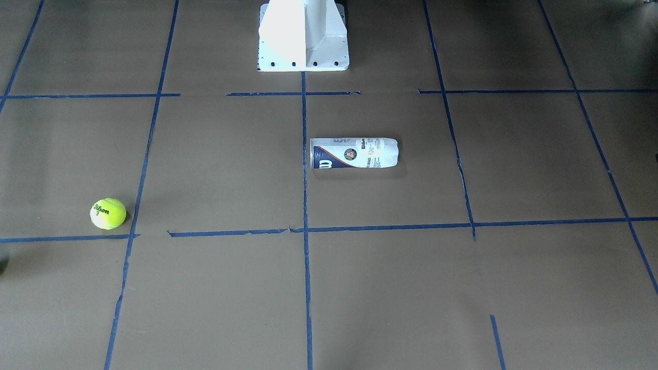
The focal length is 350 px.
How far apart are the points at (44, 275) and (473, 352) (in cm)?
92.6
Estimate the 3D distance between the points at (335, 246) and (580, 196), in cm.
63.6
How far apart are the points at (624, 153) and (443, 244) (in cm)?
59.5
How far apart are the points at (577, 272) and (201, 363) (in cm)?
84.9
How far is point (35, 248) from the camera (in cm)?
78.5
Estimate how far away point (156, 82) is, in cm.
98.5
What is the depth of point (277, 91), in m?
1.00
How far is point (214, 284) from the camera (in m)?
0.78
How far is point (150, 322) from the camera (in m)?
0.73
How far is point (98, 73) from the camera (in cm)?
98.6
